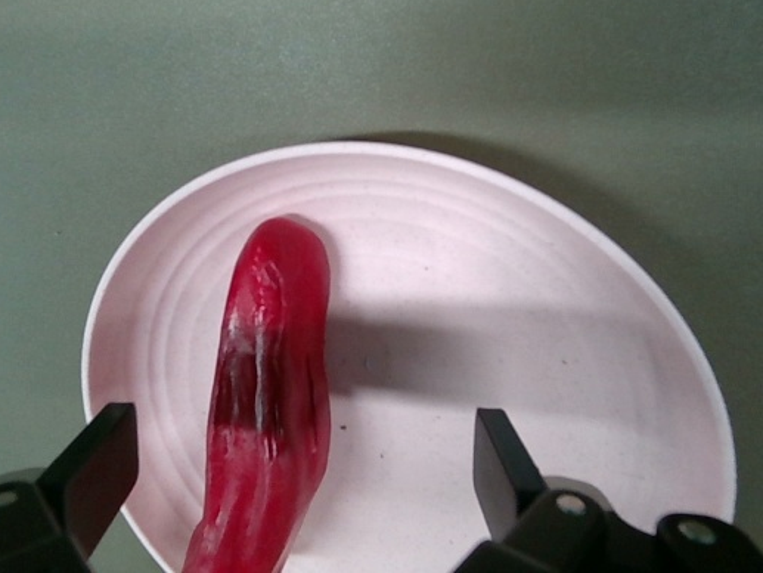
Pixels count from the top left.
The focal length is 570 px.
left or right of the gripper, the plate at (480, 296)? Right
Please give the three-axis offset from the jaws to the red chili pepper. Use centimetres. Left by 1.0 cm; up by 0.8 cm; back by 0.2 cm
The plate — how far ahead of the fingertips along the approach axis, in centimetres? Approximately 1.0 cm
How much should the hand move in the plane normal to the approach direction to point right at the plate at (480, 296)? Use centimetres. Right by 5.1 cm; up by 4.0 cm
